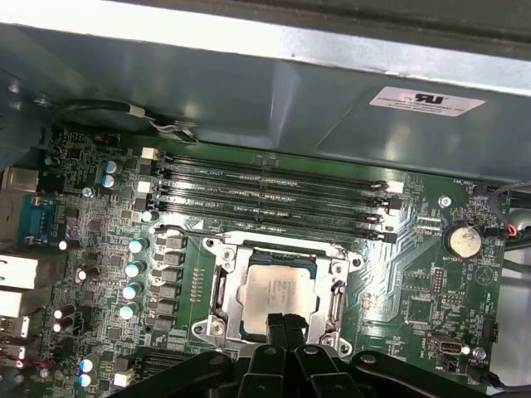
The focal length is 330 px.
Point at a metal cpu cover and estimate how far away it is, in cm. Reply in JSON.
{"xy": [242, 286], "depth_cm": 20.3}
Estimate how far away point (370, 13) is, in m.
0.062
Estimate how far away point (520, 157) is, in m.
0.152
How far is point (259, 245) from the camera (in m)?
0.209
